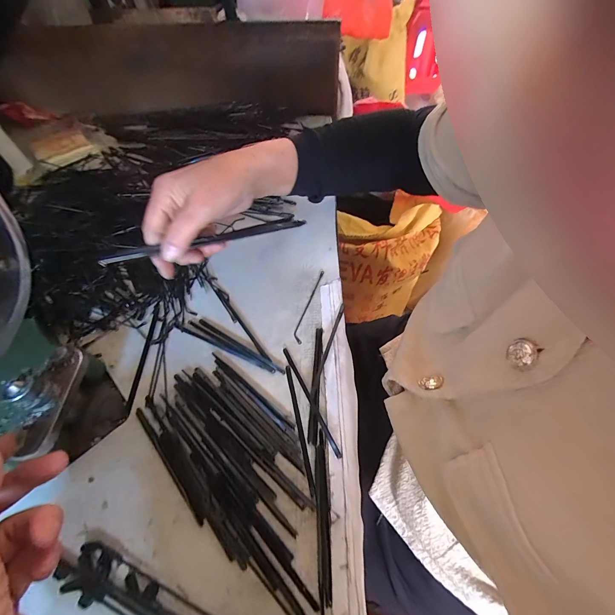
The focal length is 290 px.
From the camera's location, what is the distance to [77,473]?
219 mm

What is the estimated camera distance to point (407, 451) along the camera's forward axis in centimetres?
21.9

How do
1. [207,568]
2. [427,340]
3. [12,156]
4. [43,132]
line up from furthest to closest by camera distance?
[43,132]
[12,156]
[427,340]
[207,568]

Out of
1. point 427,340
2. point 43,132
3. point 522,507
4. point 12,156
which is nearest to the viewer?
point 522,507

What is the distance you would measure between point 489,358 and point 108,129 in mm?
595

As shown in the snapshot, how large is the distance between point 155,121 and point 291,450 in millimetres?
514

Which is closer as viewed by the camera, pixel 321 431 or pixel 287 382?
pixel 321 431

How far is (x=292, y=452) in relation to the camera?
0.730ft

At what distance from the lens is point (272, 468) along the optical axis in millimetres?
217

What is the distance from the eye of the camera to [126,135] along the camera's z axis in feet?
1.505

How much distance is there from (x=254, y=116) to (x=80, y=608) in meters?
0.566

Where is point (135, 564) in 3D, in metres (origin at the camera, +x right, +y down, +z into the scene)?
(-0.110, 0.165, 0.189)

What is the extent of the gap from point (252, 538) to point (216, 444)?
0.216ft

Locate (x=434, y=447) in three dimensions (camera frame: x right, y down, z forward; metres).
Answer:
(0.088, 0.097, 0.204)

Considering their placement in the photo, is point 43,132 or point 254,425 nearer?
point 254,425

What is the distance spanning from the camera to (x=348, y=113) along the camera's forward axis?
0.660 m

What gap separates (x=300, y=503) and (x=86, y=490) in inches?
6.12

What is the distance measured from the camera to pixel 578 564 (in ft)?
0.398

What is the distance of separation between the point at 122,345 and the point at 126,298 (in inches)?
2.11

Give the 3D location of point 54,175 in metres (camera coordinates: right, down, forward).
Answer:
(-0.353, -0.184, 0.411)

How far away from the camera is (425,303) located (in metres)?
0.279

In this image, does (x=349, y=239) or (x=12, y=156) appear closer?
(x=12, y=156)

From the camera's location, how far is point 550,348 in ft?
0.510
